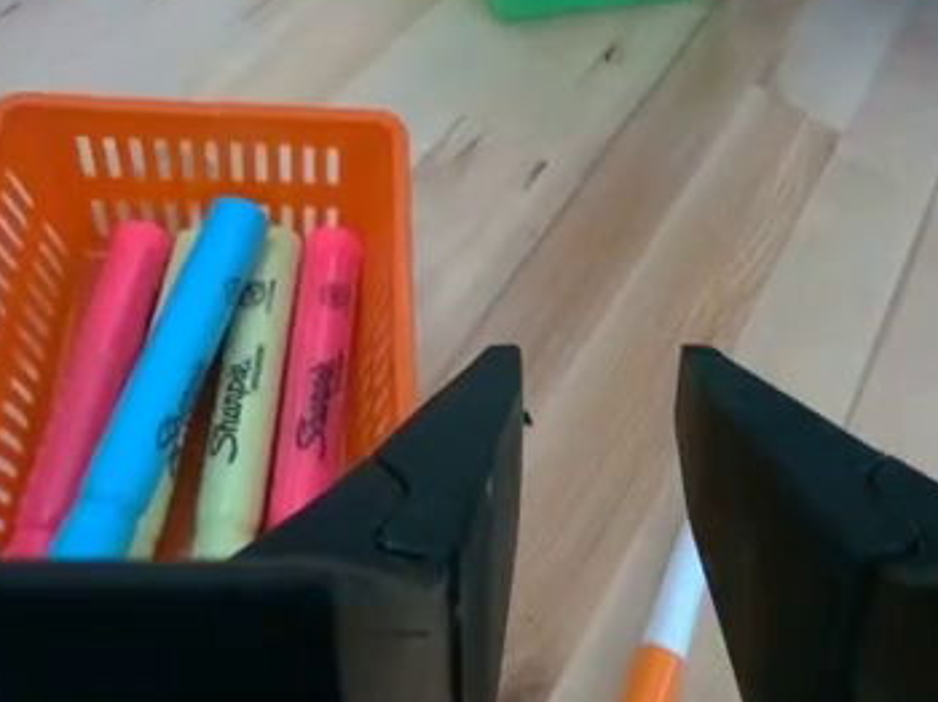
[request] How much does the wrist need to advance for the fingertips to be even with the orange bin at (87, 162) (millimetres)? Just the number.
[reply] 146
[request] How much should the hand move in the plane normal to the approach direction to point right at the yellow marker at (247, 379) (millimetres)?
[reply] left by 88, then down by 64
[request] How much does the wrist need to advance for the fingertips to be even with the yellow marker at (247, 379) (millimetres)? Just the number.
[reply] 117
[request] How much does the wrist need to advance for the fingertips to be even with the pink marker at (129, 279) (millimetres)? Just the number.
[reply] 136
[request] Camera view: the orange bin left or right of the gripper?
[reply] left
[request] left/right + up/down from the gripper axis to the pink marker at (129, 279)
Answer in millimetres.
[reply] left by 126, then down by 42
